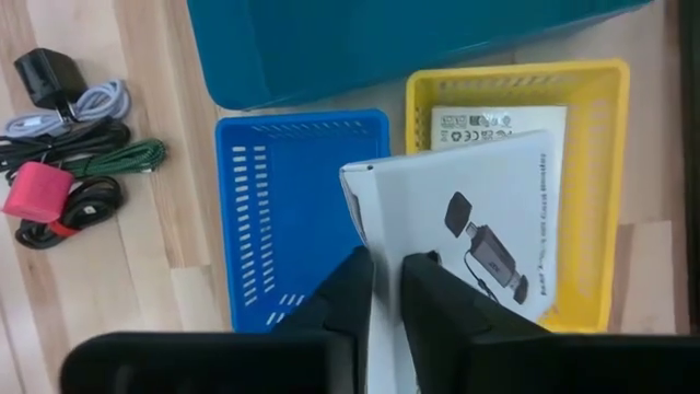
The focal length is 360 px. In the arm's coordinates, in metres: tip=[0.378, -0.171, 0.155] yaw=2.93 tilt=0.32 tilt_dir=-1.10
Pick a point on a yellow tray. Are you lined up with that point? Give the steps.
Yellow tray: at (607, 187)
Going straight down, the gripper lands at: (412, 200)
Gap right in the image: about 0.109 m
Gap up in the image: about 0.015 m
Image right, in the arm's axes = (cos(yaw), sin(yaw)) = (cos(2.93), sin(2.93)) = (-0.978, 0.210)
Image up, in the arm's axes = (-sin(yaw), cos(yaw)) = (-0.210, -0.978)
Move = gap right * image right + gap up * image up = 0.109 * (-0.978, 0.210) + 0.015 * (-0.210, -0.978) = (-0.110, 0.008) m
New position = tip + move = (0.378, -0.171) + (-0.110, 0.008) = (0.268, -0.163) m
Length of the move = sqrt((-0.110)^2 + 0.008^2) = 0.110 m
Lined up (within 0.02 m)? 0.110 >= 0.02, so no
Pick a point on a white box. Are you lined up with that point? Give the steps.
White box: at (470, 223)
Going straight down, the gripper lands at: (412, 200)
Gap right in the image: about 0.028 m
Gap up in the image: about 0.007 m, ignoring height (the point only appears below the landing spot because of the viewpoint)
Image right, in the arm's axes = (cos(yaw), sin(yaw)) = (cos(2.93), sin(2.93)) = (-0.978, 0.210)
Image up, in the arm's axes = (-sin(yaw), cos(yaw)) = (-0.210, -0.978)
Move = gap right * image right + gap up * image up = 0.028 * (-0.978, 0.210) + 0.007 * (-0.210, -0.978) = (-0.029, -0.001) m
New position = tip + move = (0.378, -0.171) + (-0.029, -0.001) = (0.349, -0.172) m
Length of the move = sqrt((-0.029)^2 + (-0.001)^2) = 0.029 m
Lined up (within 0.02 m)? 0.029 >= 0.02, so no
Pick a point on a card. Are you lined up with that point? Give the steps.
Card: at (498, 124)
Going straight down, the gripper lands at: (412, 200)
Gap right in the image: about 0.056 m
Gap up in the image: about 0.054 m
Image right, in the arm's axes = (cos(yaw), sin(yaw)) = (cos(2.93), sin(2.93)) = (-0.978, 0.210)
Image up, in the arm's axes = (-sin(yaw), cos(yaw)) = (-0.210, -0.978)
Move = gap right * image right + gap up * image up = 0.056 * (-0.978, 0.210) + 0.054 * (-0.210, -0.978) = (-0.066, -0.041) m
New position = tip + move = (0.378, -0.171) + (-0.066, -0.041) = (0.312, -0.212) m
Length of the move = sqrt((-0.066)^2 + (-0.041)^2) = 0.078 m
Lined up (within 0.02 m)? 0.078 >= 0.02, so no
